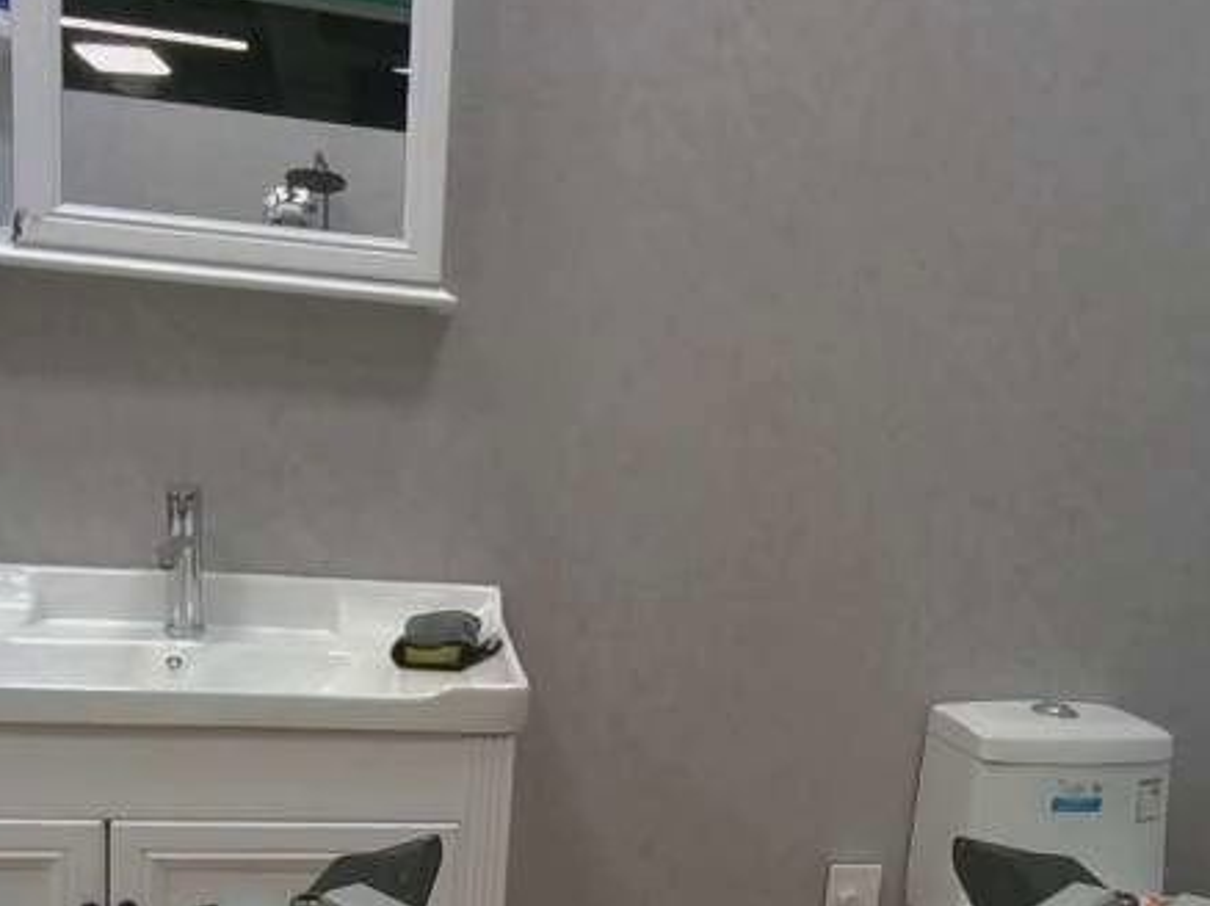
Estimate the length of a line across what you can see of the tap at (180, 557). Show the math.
True size ≈ 19.4 cm
Edge pixels: (180, 484), (180, 639)
Size in pixels = 639 - 484 = 155 px
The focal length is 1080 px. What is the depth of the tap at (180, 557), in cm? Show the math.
Distance = focal length · true size / size in pixels = 1080 · 19.4 / 155 = 135.2 cm
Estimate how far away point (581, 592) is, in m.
1.521
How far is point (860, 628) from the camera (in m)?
1.618
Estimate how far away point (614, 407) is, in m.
1.486
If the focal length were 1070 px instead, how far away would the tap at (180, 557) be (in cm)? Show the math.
Distance = focal length · true size / size in pixels = 1070 · 19.4 / 155 = 133.9 cm
